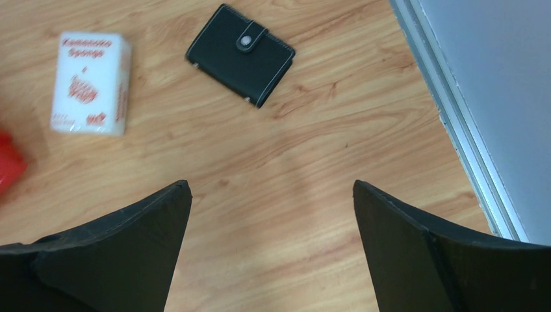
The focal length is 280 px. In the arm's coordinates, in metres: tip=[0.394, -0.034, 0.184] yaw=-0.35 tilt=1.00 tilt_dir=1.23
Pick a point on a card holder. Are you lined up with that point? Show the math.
Card holder: at (236, 51)
Going straight down, the gripper lands at: (271, 189)
Error right in the picture: about -0.039 m
Error up in the picture: about 0.153 m
Picture right, in the arm's axes = (cos(yaw), sin(yaw)) = (cos(-0.35), sin(-0.35)) = (0.939, -0.343)
Picture up, in the arm's axes = (-sin(yaw), cos(yaw)) = (0.343, 0.939)
Move = error right * picture right + error up * picture up = -0.039 * (0.939, -0.343) + 0.153 * (0.343, 0.939) = (0.016, 0.157) m
Target = tip + move = (0.394, -0.034) + (0.016, 0.157) = (0.410, 0.123) m
Distance to move = sqrt(0.016^2 + 0.157^2) = 0.158 m
Lined up (within 0.02 m)? 0.158 >= 0.02, so no
